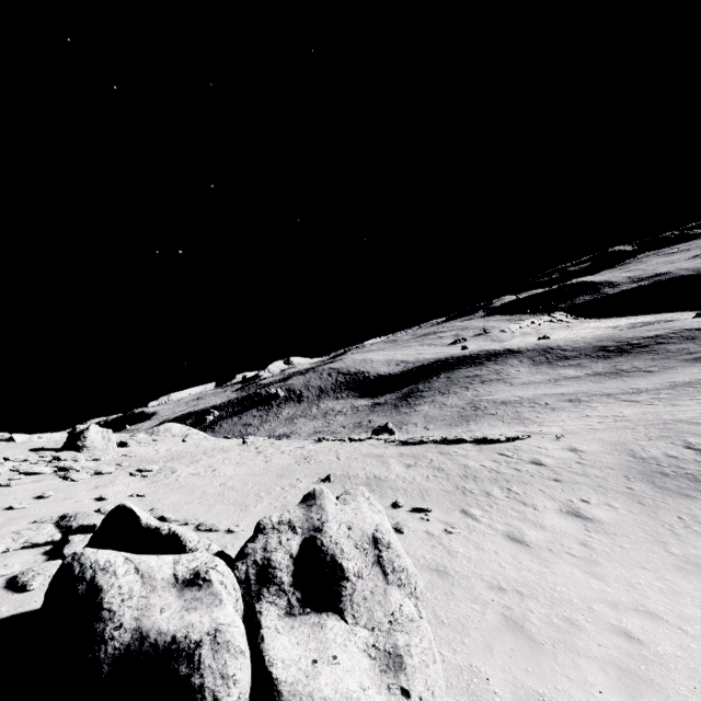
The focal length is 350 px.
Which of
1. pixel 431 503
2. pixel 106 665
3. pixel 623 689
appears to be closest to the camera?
pixel 106 665

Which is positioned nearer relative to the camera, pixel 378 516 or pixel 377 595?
pixel 377 595

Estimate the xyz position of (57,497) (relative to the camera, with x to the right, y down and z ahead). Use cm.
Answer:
(-1209, 608, 1446)

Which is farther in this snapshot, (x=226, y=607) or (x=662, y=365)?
(x=662, y=365)

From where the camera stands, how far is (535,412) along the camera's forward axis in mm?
39312

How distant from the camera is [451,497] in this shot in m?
14.5

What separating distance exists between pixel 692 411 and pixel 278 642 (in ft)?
105

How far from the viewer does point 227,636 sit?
4.75 metres

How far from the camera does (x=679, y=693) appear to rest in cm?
552

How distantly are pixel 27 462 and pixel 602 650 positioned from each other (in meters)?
28.5

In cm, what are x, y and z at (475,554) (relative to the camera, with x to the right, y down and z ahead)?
(357, 581, 997)

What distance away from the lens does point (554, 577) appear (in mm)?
8758

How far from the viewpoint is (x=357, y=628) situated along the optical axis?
579 cm

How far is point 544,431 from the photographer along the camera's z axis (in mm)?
30359

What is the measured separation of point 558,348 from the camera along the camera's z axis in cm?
7669

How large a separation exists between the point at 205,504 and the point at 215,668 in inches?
431

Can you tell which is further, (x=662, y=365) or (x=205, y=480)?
(x=662, y=365)

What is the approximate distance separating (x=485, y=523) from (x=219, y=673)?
33.4 feet

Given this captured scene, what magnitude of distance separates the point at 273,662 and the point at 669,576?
32.6 ft

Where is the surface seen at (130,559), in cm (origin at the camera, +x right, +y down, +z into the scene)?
(-326, 310, 521)

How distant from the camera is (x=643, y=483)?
14.2 m

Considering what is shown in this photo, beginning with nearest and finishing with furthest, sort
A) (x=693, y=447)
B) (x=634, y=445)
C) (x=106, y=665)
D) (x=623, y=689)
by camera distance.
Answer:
(x=106, y=665), (x=623, y=689), (x=693, y=447), (x=634, y=445)

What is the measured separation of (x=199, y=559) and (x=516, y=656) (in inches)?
228
